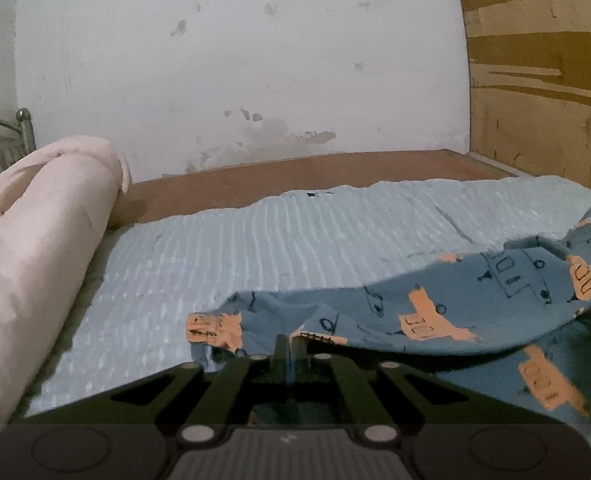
[request] Based on this photo, what's the distance between the spot at pixel [290, 179] and the spot at pixel [181, 345]?
A) 1.69 m
B) 0.80 m
C) 0.38 m
D) 0.18 m
[reply] B
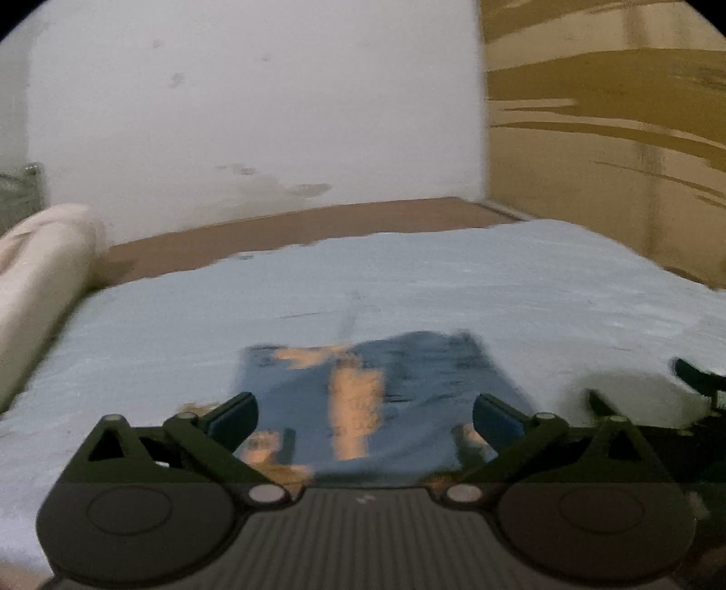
[request] Based on this photo, what's the distance between the spot at pixel [113, 241] and the spot at pixel [227, 70]?
A) 0.57 m
B) 0.98 m
C) 0.33 m
D) 0.19 m
[reply] B
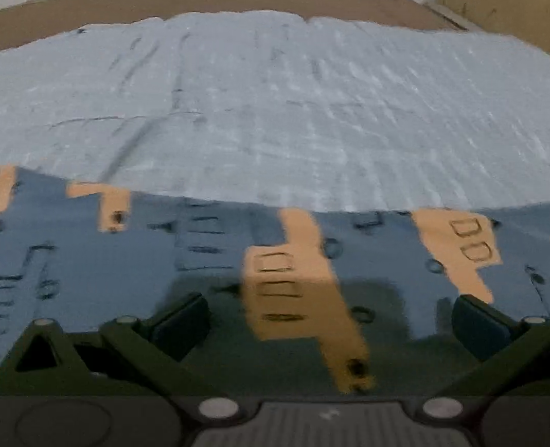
[request] Based on this photo, what's the distance between the spot at pixel [542, 325] and the spot at pixel [413, 184]?
A) 0.28 m
B) 0.17 m
[reply] B
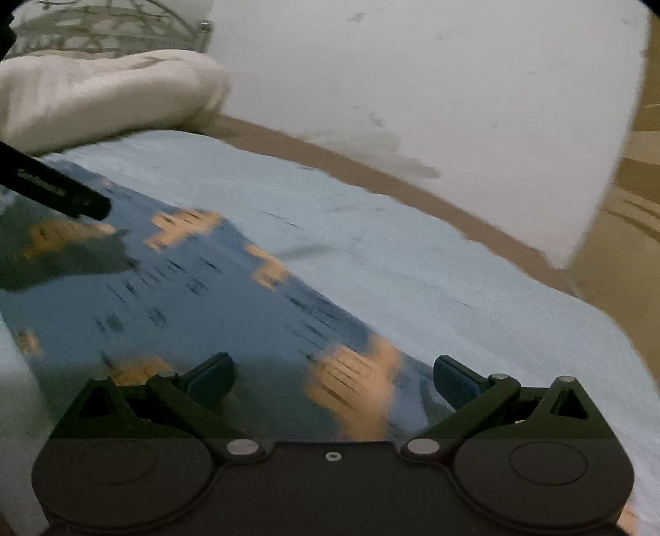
[request] Based on this photo, what's the distance between the spot at pixel [325, 176] and the spot at pixel [391, 170]?
A) 0.79 m
B) 0.50 m
[reply] A
